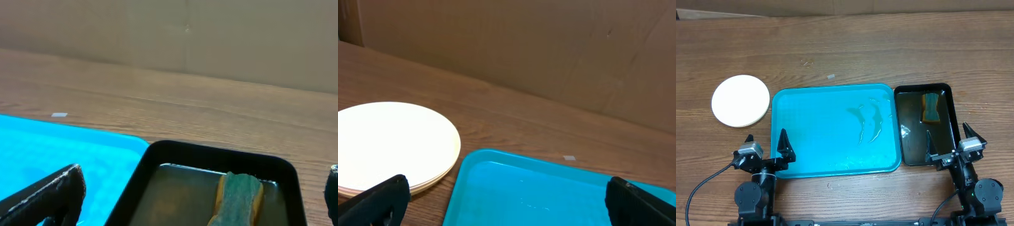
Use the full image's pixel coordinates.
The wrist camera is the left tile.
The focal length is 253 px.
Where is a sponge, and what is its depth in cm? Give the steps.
Position in the image: (238, 197)
Opposite edges: (220, 197), (256, 210)
Size in pixels = √((256 − 220)² + (210 − 197)²) = 38 px
Real size ≈ 4.0 cm
Distance = focal length × real size ÷ size in pixels = 253 × 4.0 ÷ 38 = 26.6 cm
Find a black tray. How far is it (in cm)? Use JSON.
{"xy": [151, 172], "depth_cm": 33.0}
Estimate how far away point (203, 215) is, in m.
0.283
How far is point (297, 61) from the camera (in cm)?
59.0
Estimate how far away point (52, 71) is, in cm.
61.9
